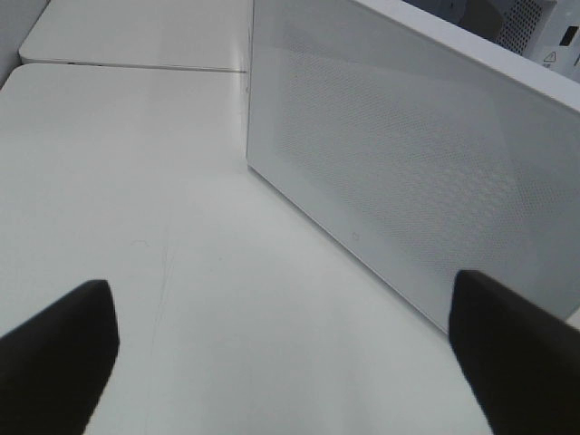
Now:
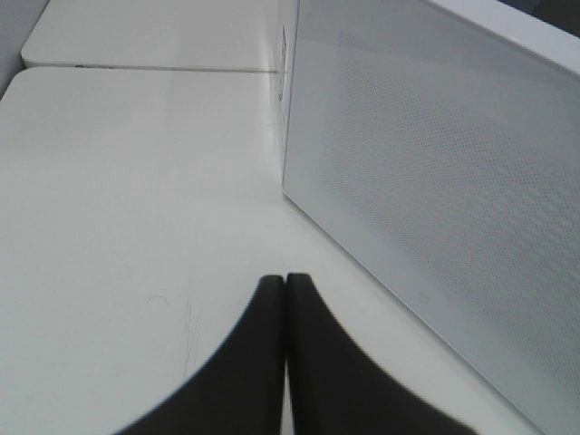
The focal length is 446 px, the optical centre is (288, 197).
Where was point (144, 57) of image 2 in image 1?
[129, 57]
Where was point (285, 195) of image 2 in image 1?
[248, 165]
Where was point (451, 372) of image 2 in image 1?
[376, 297]
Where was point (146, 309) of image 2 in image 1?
[129, 251]
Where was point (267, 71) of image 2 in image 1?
[238, 71]
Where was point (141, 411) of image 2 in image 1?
[124, 323]
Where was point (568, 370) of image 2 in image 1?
[453, 275]
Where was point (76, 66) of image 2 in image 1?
[68, 63]
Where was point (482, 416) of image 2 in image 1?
[398, 327]
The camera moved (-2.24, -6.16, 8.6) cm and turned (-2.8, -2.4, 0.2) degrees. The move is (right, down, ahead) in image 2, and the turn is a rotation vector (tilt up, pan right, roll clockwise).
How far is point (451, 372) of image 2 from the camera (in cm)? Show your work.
Same point in image 1: (376, 297)
Lens distortion: small
Without the rotation = (376, 297) rotated by (2.8, 2.4, -0.2) degrees = (395, 275)
Disparity in y = 275 - 372 = -97 px
Pixels from centre = 275 - 197 = 78 px
Depth = (focal length * move down - pixels from centre * move ahead) / disparity = (446 * (-6.16) - 78 * 8.6) / (-97) = (-2747.36 - 670.8) / (-97) = -3418.16 / (-97) = 35.2 cm
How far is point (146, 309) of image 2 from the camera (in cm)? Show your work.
Same point in image 1: (129, 251)
Lens distortion: small
Without the rotation = (129, 251) rotated by (2.8, 2.4, -0.2) degrees = (151, 229)
Disparity in y = 229 - 309 = -80 px
Pixels from centre = 229 - 197 = 32 px
Depth = (focal length * move down - pixels from centre * move ahead) / disparity = (446 * (-6.16) - 32 * 8.6) / (-80) = (-2747.36 - 275.2) / (-80) = -3022.56 / (-80) = 37.8 cm
